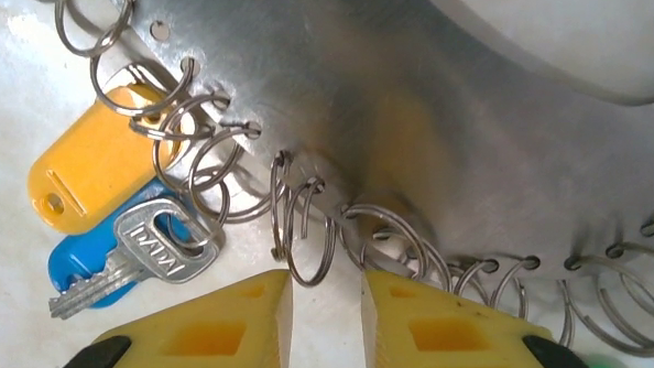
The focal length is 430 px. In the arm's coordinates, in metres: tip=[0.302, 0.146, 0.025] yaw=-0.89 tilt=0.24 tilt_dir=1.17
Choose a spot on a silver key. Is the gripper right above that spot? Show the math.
Silver key: at (149, 255)
Going straight down, the gripper lands at: (334, 253)
Gap right in the image ≈ -0.049 m
Gap up in the image ≈ -0.003 m
Image right, in the arm's axes = (cos(yaw), sin(yaw)) = (cos(-0.89), sin(-0.89)) = (0.629, -0.777)
Image up, in the arm's axes = (-sin(yaw), cos(yaw)) = (0.777, 0.629)
Move = gap right × image right + gap up × image up = -0.049 × (0.629, -0.777) + (-0.003) × (0.777, 0.629) = (-0.033, 0.036) m
Goal = tip + move = (0.302, 0.146) + (-0.033, 0.036) = (0.269, 0.182) m
Length of the move = √((-0.033)² + 0.036²) = 0.049 m
Lined up (within 0.02 m)? 0.049 ≥ 0.02, so no
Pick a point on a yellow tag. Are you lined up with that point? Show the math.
Yellow tag: at (99, 166)
Going straight down, the gripper lands at: (334, 253)
Gap right in the image ≈ -0.057 m
Gap up in the image ≈ 0.023 m
Image right, in the arm's axes = (cos(yaw), sin(yaw)) = (cos(-0.89), sin(-0.89)) = (0.629, -0.777)
Image up, in the arm's axes = (-sin(yaw), cos(yaw)) = (0.777, 0.629)
Move = gap right × image right + gap up × image up = -0.057 × (0.629, -0.777) + 0.023 × (0.777, 0.629) = (-0.018, 0.059) m
Goal = tip + move = (0.302, 0.146) + (-0.018, 0.059) = (0.284, 0.205) m
Length of the move = √((-0.018)² + 0.059²) = 0.062 m
Lined up (within 0.02 m)? 0.062 ≥ 0.02, so no
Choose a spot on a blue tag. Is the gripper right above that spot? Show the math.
Blue tag: at (83, 268)
Going straight down, the gripper lands at: (334, 253)
Gap right in the image ≈ -0.068 m
Gap up in the image ≈ -0.008 m
Image right, in the arm's axes = (cos(yaw), sin(yaw)) = (cos(-0.89), sin(-0.89)) = (0.629, -0.777)
Image up, in the arm's axes = (-sin(yaw), cos(yaw)) = (0.777, 0.629)
Move = gap right × image right + gap up × image up = -0.068 × (0.629, -0.777) + (-0.008) × (0.777, 0.629) = (-0.049, 0.048) m
Goal = tip + move = (0.302, 0.146) + (-0.049, 0.048) = (0.253, 0.194) m
Length of the move = √((-0.049)² + 0.048²) = 0.069 m
Lined up (within 0.02 m)? 0.069 ≥ 0.02, so no
